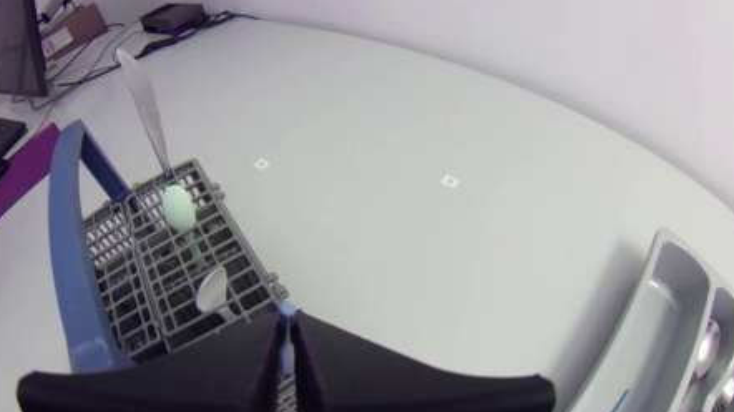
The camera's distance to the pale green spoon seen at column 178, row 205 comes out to 235 mm.
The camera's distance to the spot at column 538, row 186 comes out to 417 mm.
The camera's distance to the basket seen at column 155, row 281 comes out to 215 mm.
